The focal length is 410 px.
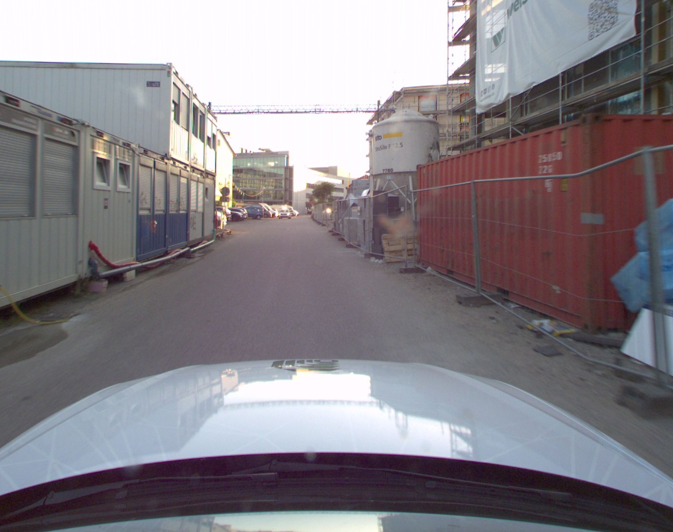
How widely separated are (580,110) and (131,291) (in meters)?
14.4

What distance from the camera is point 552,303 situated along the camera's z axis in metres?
5.94

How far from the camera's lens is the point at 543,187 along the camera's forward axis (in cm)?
583

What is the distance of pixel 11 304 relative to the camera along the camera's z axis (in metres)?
5.19

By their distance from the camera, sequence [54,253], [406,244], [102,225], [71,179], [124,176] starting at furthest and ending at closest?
[406,244] > [124,176] > [102,225] > [71,179] > [54,253]

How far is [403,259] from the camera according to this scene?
12.1m

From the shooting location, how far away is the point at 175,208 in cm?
1248

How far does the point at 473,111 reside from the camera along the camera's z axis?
71.6ft

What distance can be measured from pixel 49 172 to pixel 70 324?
236 cm

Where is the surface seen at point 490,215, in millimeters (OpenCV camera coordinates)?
(2534, -880, 7054)

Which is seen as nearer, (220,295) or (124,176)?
(220,295)

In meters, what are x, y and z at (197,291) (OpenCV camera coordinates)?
(-2.84, 0.49, 8.18)

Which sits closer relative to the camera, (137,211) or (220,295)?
(220,295)

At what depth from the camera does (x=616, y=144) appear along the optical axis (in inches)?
182

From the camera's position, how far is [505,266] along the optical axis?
6.82m

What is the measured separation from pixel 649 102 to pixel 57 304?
15074mm

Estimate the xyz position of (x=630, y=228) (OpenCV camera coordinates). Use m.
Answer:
(3.21, -0.44, 4.82)

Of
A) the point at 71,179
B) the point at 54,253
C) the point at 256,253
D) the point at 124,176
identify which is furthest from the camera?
the point at 256,253

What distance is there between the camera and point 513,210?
6.63 metres

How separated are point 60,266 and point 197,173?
1003cm

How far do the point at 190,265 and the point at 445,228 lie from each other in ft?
24.7

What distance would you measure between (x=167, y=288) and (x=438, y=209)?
623 cm

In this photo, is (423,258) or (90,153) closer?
(90,153)
